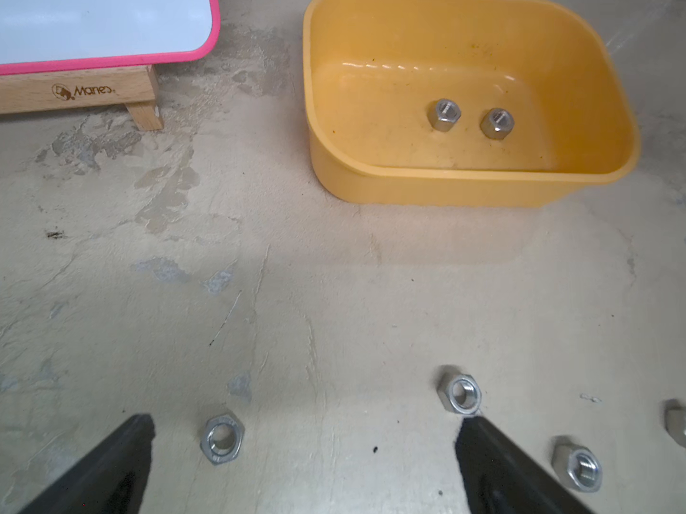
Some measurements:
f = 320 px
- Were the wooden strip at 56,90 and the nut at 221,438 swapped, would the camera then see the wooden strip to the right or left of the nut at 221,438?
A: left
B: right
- B
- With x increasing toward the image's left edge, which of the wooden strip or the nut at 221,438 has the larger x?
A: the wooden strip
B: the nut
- A
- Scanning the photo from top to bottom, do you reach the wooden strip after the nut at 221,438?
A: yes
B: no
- B
